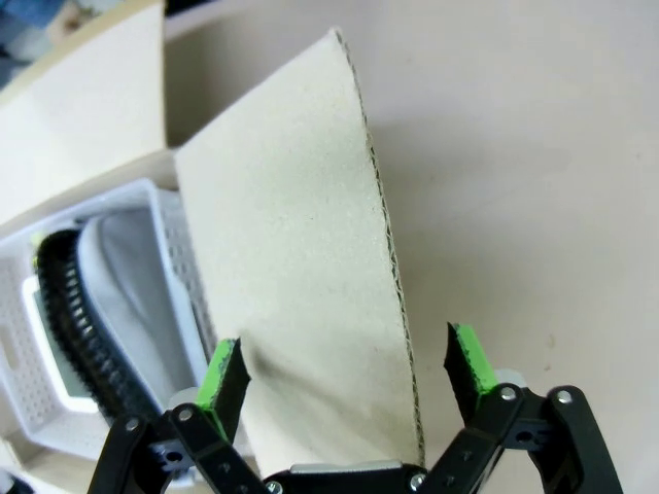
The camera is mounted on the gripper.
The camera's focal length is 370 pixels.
Operator: How much distance separates the camera from the spot at pixel <142, 71> in cm? No need to be exact. Number only.
Robot: 18
Operator: How much distance separates the camera from the spot at pixel <563, 478> in cm? No need to be exact. Number only.
Robot: 7
Operator: How much distance separates the camera from the spot at pixel <530, 267> in cm? No need to be exact. Number only.
Robot: 25
Operator: How much distance separates the camera from the spot at pixel <581, 261> in cm? No need to be exact. Number only.
Robot: 24
Operator: How much distance separates the camera from the spot at pixel <610, 234> in cm? No need to be exact. Number only.
Robot: 23
Operator: How much distance separates the camera from the spot at pixel <555, 14> in cm? No need to be exact. Number only.
Robot: 21
